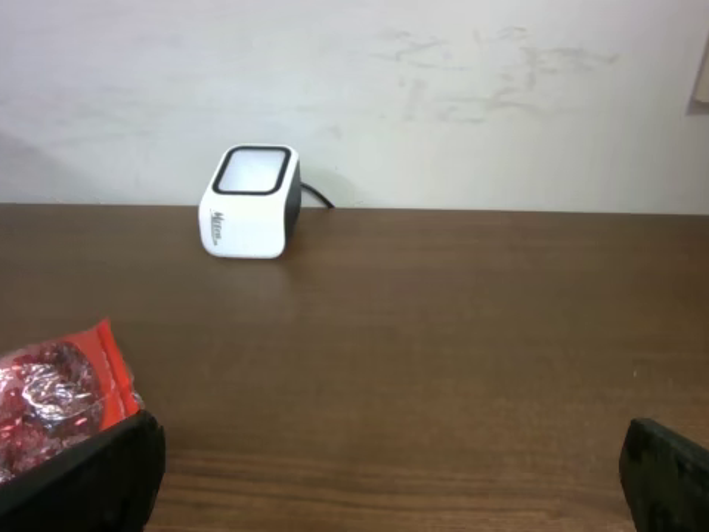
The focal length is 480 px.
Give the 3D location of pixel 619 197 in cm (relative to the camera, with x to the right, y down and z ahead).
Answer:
(34.3, -8.9, 59.4)

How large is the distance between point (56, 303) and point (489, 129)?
0.493m

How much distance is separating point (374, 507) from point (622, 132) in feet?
1.701

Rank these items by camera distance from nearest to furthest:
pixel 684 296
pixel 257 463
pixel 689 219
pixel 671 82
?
pixel 257 463, pixel 684 296, pixel 671 82, pixel 689 219

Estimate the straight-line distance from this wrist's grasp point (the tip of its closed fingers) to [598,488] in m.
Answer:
0.237

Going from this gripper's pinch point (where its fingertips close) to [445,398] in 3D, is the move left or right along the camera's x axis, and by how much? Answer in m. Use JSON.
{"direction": "right", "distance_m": 0.057}

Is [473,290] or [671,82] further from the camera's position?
[671,82]

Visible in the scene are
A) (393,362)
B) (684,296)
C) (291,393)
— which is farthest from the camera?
(684,296)

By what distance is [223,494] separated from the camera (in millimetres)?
278

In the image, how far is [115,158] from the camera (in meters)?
0.638

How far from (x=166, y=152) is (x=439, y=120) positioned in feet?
1.139

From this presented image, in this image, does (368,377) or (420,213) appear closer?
(368,377)

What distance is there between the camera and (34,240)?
57.9cm

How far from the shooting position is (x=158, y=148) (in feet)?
2.050

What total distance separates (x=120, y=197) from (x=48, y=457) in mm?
466

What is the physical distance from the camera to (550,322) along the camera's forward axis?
40.4 centimetres

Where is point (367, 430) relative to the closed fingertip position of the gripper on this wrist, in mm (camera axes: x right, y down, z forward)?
(2, 73, 218)

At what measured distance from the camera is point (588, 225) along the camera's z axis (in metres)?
0.572

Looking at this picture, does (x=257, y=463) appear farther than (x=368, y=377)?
No

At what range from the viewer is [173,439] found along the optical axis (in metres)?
0.314

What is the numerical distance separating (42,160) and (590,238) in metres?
0.697

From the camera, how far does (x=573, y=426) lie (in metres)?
0.306

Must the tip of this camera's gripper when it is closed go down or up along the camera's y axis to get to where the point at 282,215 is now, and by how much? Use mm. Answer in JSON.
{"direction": "up", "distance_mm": 87}

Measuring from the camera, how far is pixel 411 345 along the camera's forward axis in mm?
386

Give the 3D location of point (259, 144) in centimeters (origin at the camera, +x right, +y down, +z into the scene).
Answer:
(-11.7, -15.2, 60.9)

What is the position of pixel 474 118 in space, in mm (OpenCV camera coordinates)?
(145, -176, 565)

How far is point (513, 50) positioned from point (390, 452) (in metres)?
0.451
